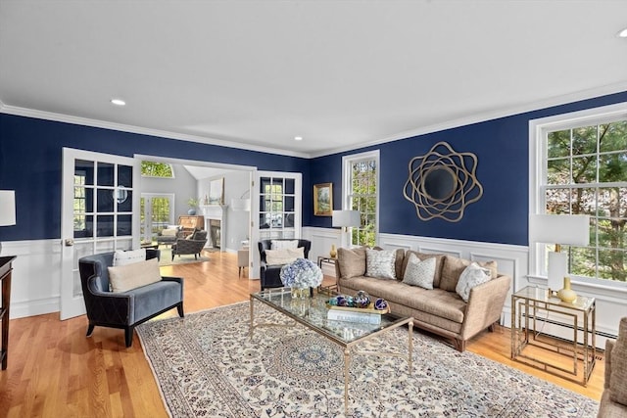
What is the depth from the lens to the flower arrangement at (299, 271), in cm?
279.5
